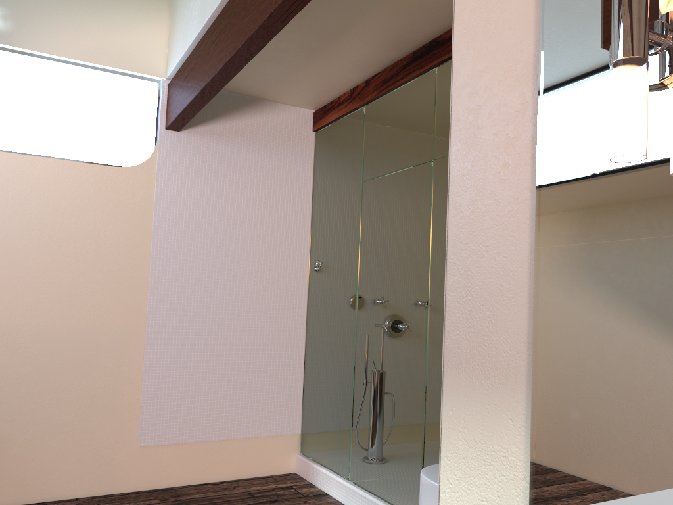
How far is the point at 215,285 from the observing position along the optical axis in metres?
3.73

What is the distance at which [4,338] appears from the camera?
3.16m

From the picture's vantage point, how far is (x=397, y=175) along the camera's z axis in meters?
3.16

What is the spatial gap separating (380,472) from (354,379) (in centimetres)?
55

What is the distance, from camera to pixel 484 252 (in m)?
1.03

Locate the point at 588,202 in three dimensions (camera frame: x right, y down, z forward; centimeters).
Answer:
(36, -11, 83)

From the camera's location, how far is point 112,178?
3457mm

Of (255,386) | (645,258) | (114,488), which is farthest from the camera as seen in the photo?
(255,386)

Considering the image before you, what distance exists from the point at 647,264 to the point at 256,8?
1983 mm

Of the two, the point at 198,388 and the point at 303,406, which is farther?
the point at 303,406

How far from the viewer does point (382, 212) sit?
10.7 ft

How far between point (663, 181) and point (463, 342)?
445 mm

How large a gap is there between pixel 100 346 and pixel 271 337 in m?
1.07

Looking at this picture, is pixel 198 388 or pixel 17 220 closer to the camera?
pixel 17 220

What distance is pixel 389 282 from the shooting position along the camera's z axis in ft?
10.4

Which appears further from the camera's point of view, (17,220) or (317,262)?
(317,262)

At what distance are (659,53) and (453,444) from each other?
2.33ft

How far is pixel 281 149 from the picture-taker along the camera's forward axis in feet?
13.1

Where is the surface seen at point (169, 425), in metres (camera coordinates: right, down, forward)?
(-1.02, 0.92, 3.58)

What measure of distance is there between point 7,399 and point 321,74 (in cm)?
256

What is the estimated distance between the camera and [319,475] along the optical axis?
3.69 meters

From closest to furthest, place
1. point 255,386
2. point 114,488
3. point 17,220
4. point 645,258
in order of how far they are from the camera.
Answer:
1. point 645,258
2. point 17,220
3. point 114,488
4. point 255,386

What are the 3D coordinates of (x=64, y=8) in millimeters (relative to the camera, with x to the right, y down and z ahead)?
(-1595, -1566, 3411)
